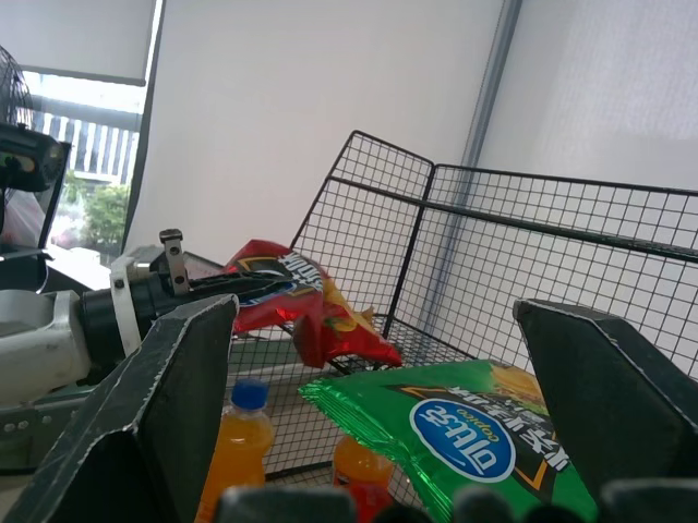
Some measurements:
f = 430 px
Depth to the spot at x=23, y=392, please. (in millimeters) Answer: 238
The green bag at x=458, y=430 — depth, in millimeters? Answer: 208
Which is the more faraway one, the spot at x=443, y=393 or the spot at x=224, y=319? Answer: spot at x=443, y=393
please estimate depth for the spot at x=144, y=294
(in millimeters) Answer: 266
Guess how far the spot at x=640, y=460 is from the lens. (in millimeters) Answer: 65
